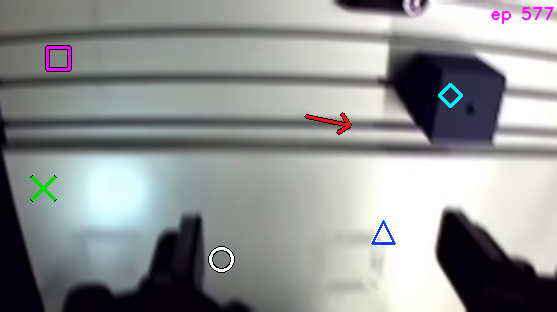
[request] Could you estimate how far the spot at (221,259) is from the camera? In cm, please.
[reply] 59.5 centimeters
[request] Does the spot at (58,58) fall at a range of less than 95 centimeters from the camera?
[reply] yes
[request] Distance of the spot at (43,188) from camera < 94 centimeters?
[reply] yes
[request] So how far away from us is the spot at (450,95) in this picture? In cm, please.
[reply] 45.2 centimeters
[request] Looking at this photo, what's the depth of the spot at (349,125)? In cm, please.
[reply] 53.9 centimeters
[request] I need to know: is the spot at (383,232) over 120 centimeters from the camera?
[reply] no
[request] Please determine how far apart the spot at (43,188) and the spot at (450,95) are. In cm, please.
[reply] 45.3 centimeters
